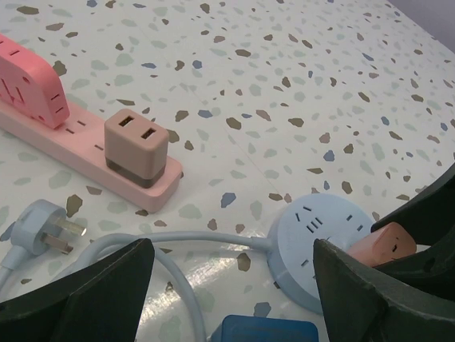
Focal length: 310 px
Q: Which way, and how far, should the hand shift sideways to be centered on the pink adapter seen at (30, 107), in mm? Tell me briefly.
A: Just about 157mm to the left.
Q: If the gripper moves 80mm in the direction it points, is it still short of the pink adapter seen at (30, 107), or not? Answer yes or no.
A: Yes.
